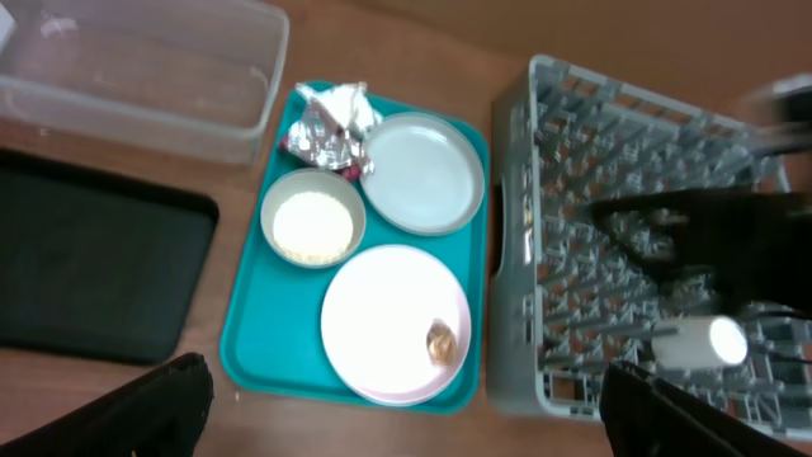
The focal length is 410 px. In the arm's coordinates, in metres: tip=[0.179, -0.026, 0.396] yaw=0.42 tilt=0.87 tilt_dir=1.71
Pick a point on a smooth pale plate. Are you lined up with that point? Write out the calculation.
Smooth pale plate: pixel (396, 292)
Going straight down, the gripper lands at: (287, 385)
Offset right in the picture ≈ 0.120 m
Offset up in the picture ≈ 0.112 m
Picture right, in the arm's axes = (cos(yaw), sin(yaw)) = (cos(0.42), sin(0.42)) = (0.913, 0.408)
Picture up, in the arm's axes = (-sin(yaw), cos(yaw)) = (-0.408, 0.913)
Move = offset right × picture right + offset up × picture up = 0.120 × (0.913, 0.408) + 0.112 × (-0.408, 0.913) = (0.064, 0.151) m
New position = tip + move = (0.179, -0.026) + (0.064, 0.151) = (0.243, 0.125) m
Length of the move = √(0.064² + 0.151²) = 0.164 m
Lined up (within 0.02 m)? 0.164 ≥ 0.02, so no
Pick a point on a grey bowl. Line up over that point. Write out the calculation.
Grey bowl: pixel (308, 179)
Going straight down, the gripper lands at: (287, 385)
Offset right in the picture ≈ -0.004 m
Offset up in the picture ≈ 0.237 m
Picture right, in the arm's axes = (cos(yaw), sin(yaw)) = (cos(0.42), sin(0.42)) = (0.913, 0.408)
Picture up, in the arm's axes = (-sin(yaw), cos(yaw)) = (-0.408, 0.913)
Move = offset right × picture right + offset up × picture up = -0.004 × (0.913, 0.408) + 0.237 × (-0.408, 0.913) = (-0.100, 0.215) m
New position = tip + move = (0.179, -0.026) + (-0.100, 0.215) = (0.079, 0.189) m
Length of the move = √((-0.100)² + 0.215²) = 0.237 m
Lined up already (within 0.02 m)? 0.237 ≥ 0.02, so no
